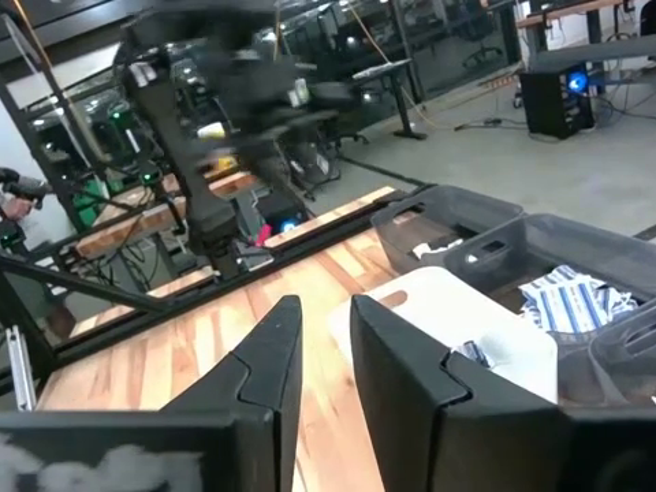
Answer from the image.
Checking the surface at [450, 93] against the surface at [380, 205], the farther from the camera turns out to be the surface at [450, 93].
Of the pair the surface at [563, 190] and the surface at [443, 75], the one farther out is the surface at [443, 75].
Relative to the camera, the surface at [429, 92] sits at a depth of 4.86 metres.
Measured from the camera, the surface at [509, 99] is 4.52 metres away.
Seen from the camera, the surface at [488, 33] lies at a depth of 4.82 metres.
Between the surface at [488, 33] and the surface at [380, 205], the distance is 4.74 metres.
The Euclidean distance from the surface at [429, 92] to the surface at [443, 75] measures 0.22 metres.
